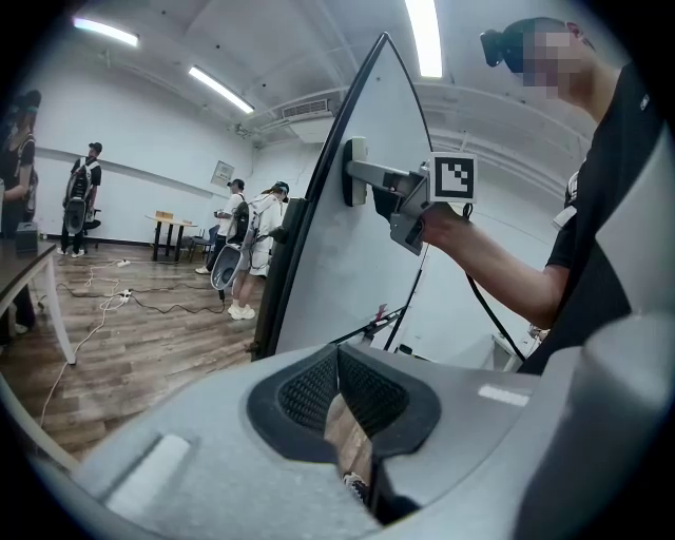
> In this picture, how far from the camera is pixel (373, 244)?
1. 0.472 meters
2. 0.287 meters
1. 0.472 meters
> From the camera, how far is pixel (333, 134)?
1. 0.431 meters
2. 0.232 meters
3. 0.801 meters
2. 0.232 meters
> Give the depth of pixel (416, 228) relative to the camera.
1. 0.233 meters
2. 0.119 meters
1. 0.233 meters
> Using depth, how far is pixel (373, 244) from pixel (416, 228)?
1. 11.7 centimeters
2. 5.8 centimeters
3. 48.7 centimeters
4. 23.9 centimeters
4. 23.9 centimeters
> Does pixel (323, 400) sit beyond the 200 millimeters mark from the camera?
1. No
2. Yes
1. No
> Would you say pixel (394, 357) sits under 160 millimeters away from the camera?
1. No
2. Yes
2. Yes
